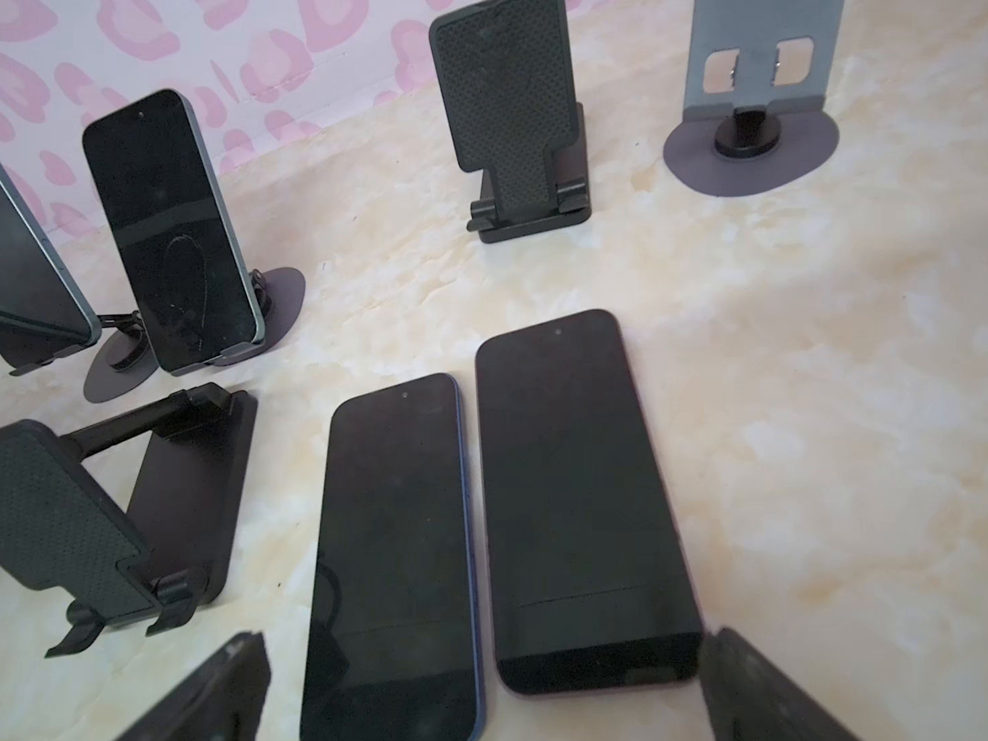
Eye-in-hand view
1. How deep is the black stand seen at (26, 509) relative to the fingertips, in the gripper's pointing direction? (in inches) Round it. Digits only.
3
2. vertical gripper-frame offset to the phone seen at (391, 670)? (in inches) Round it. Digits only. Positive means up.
-3
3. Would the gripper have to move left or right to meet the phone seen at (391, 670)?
left
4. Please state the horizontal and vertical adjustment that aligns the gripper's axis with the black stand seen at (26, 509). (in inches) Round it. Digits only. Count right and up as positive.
(-7, -1)
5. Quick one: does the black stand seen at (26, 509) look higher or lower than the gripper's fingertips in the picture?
higher
